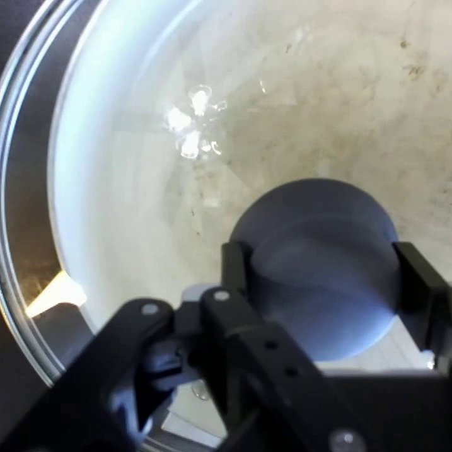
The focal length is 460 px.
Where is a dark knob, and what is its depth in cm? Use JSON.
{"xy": [324, 315], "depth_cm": 15.1}
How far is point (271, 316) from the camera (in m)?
0.15
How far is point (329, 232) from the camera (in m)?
0.16
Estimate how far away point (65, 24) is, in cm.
18.2
